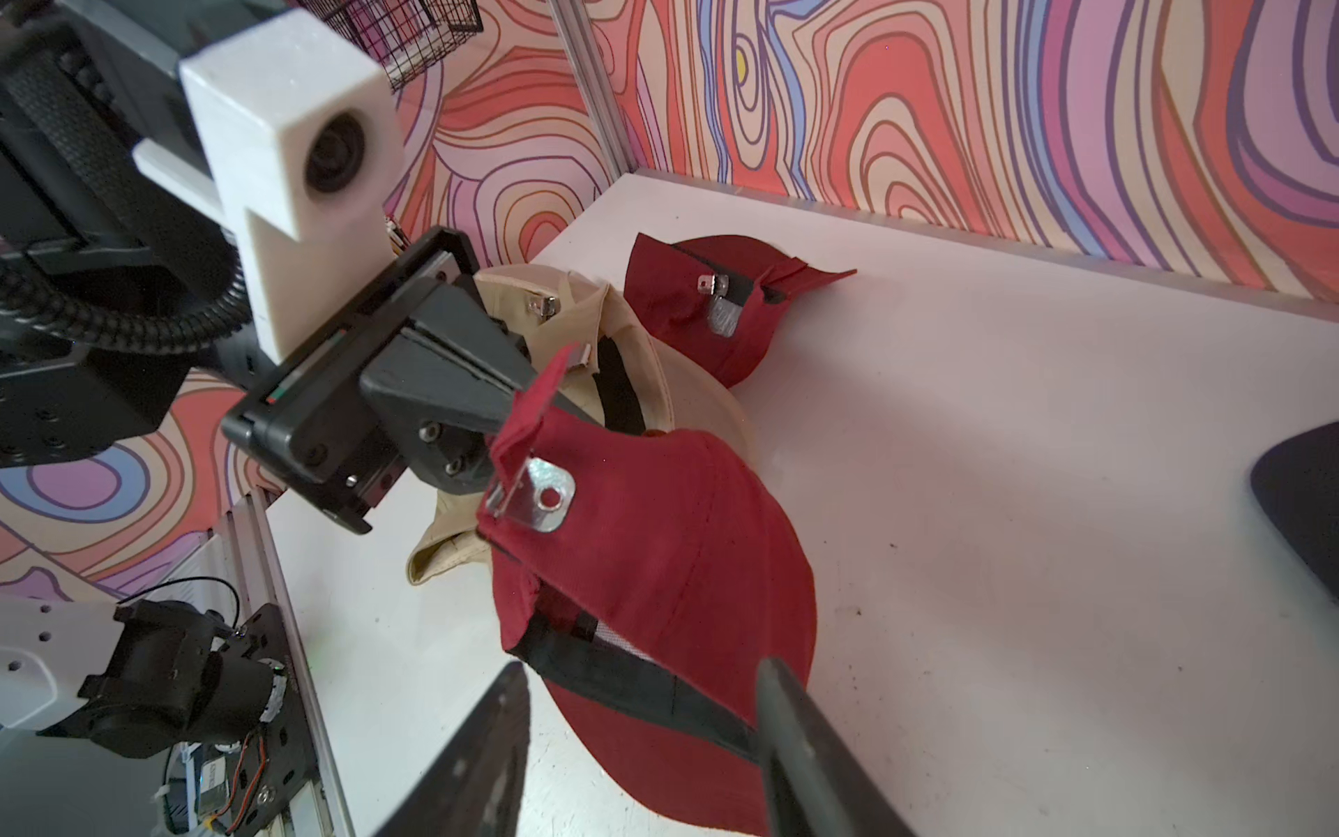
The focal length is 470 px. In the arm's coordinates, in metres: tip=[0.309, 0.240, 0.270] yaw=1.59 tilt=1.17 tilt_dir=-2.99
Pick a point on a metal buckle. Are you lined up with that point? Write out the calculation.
Metal buckle: at (537, 503)
Spot straight below the gripper: (773, 783)
Error right in the image: about -0.030 m
Error up in the image: about 0.041 m
Image right, in the arm's axes = (cos(yaw), sin(yaw)) = (cos(1.59), sin(1.59)) = (-0.019, 1.000)
Image up, in the arm's axes = (-sin(yaw), cos(yaw)) = (-1.000, -0.019)
Move = error right * image right + error up * image up = -0.030 * (-0.019, 1.000) + 0.041 * (-1.000, -0.019) = (-0.040, -0.031) m
New position = tip + move = (0.309, 0.240) + (-0.040, -0.031) = (0.269, 0.209) m
Distance to move = sqrt((-0.040)^2 + (-0.031)^2) = 0.051 m
Lined up (within 0.02 m)? 0.051 >= 0.02, so no
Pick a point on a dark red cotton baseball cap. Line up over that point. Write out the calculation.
Dark red cotton baseball cap: at (667, 562)
Spot straight below the gripper: (773, 783)
Error right in the image: about -0.001 m
Error up in the image: about 0.033 m
Image right, in the arm's axes = (cos(yaw), sin(yaw)) = (cos(1.59), sin(1.59)) = (-0.019, 1.000)
Image up, in the arm's axes = (-sin(yaw), cos(yaw)) = (-1.000, -0.019)
Move = error right * image right + error up * image up = -0.001 * (-0.019, 1.000) + 0.033 * (-1.000, -0.019) = (-0.033, -0.002) m
New position = tip + move = (0.309, 0.240) + (-0.033, -0.002) = (0.276, 0.238) m
Distance to move = sqrt((-0.033)^2 + (-0.002)^2) = 0.033 m
Already lined up (within 0.02 m)? 0.033 >= 0.02, so no
